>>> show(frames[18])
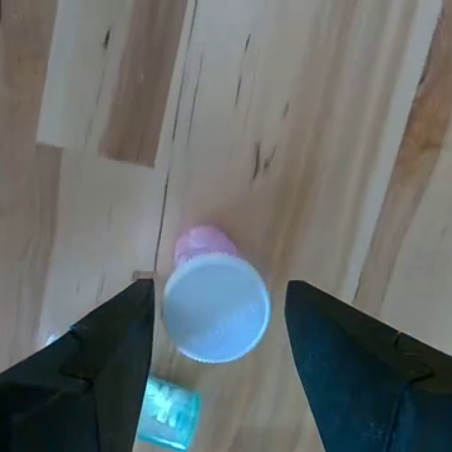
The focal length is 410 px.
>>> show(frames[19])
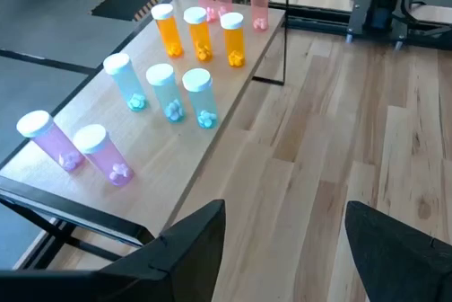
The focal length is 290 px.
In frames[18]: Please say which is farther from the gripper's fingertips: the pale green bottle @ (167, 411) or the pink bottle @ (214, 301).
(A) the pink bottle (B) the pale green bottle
(B) the pale green bottle
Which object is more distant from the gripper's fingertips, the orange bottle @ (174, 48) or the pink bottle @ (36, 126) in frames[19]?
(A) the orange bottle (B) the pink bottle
(A) the orange bottle
